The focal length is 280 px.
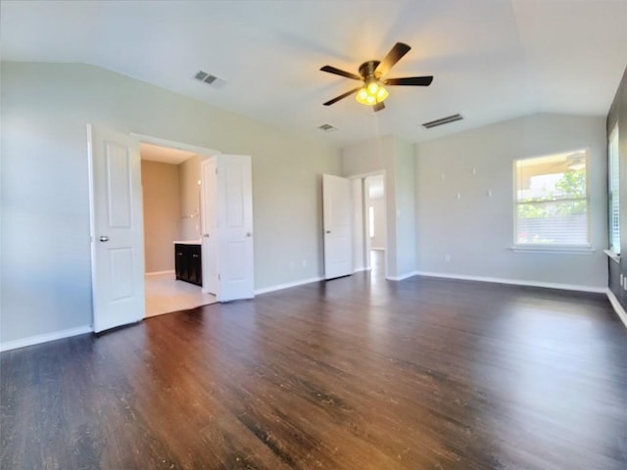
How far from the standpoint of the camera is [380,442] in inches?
55.9

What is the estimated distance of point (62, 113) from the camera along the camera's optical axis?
2.98 metres

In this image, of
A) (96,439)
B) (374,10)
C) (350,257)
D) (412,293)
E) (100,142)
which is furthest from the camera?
(350,257)

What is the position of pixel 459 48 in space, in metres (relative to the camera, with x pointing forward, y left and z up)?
(2.93, -1.54, 1.96)

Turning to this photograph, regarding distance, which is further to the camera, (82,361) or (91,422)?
(82,361)

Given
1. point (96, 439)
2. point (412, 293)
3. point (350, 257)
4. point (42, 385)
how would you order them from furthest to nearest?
point (350, 257), point (412, 293), point (42, 385), point (96, 439)

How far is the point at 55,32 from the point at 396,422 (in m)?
4.11

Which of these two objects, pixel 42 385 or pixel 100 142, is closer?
pixel 42 385

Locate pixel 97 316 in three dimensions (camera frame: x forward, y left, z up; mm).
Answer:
(3023, 2347, -889)

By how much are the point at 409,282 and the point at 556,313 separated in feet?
7.59

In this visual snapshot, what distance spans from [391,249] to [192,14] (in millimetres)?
4731

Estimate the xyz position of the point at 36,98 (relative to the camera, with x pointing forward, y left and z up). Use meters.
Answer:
(2.84, 2.83, 1.40)

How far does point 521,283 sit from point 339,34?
490 cm

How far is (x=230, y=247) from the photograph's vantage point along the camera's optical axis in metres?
4.30

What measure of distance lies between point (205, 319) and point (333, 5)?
3524 millimetres

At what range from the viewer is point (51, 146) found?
115 inches

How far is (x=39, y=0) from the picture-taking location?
6.92 ft

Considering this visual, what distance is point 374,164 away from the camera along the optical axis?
5914 mm

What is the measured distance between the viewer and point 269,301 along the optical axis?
4254 millimetres

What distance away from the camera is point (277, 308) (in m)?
3.83

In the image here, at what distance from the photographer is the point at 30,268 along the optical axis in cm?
279

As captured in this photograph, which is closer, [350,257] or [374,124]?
[374,124]

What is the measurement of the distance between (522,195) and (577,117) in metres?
1.33
